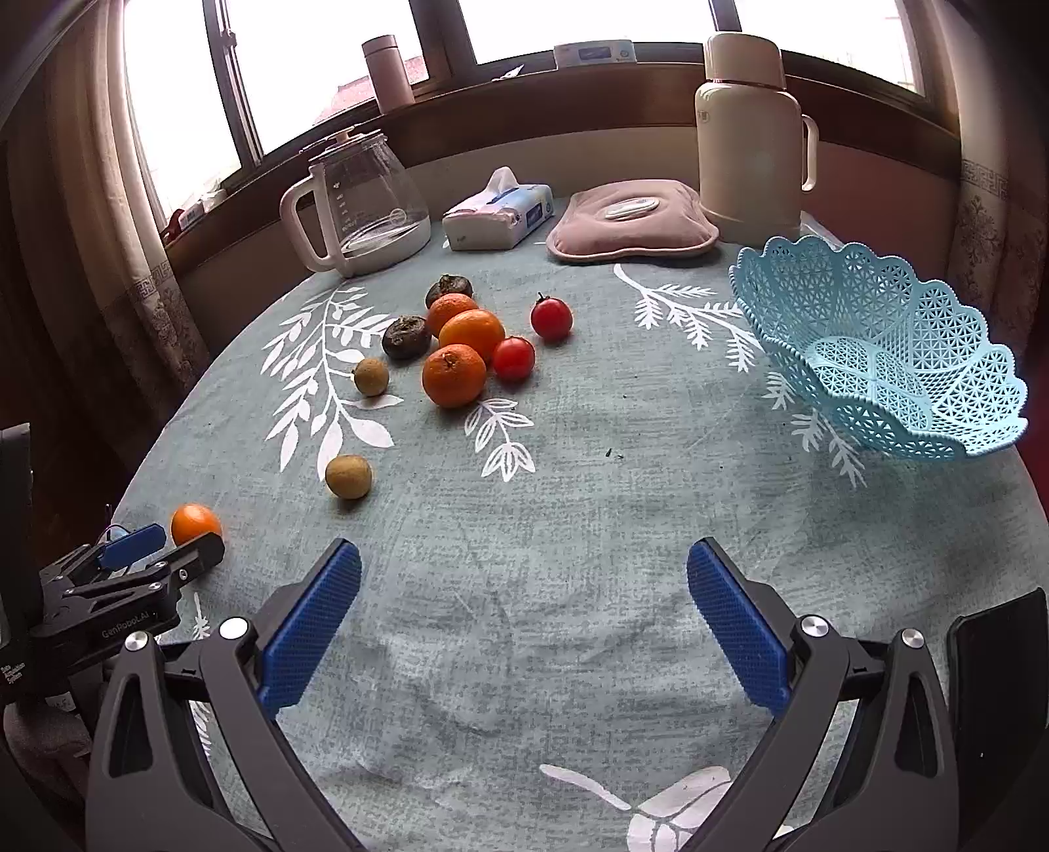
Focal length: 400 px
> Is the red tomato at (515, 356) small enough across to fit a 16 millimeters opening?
no
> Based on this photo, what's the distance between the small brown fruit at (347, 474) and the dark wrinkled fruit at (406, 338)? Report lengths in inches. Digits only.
5.2
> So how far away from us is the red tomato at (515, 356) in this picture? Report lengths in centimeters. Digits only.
24.5
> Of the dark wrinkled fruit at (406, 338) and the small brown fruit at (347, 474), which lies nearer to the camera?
small brown fruit
